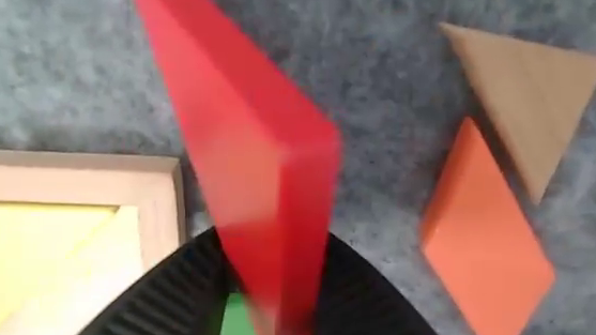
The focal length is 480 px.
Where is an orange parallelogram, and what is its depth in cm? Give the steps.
Position in the image: (485, 241)
Endpoints: (432, 268), (525, 217)
Span in pixels = sqrt((525 - 432)**2 + (268 - 217)**2) = 106 px
Actual span ~ 2.5 cm
Depth = focal length * actual span / span in pixels = 480 * 2.5 / 106 = 11.3 cm
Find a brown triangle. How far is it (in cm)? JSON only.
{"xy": [532, 86], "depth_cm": 10.2}
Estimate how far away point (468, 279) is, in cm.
12.2
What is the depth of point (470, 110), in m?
0.113
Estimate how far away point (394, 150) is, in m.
0.117
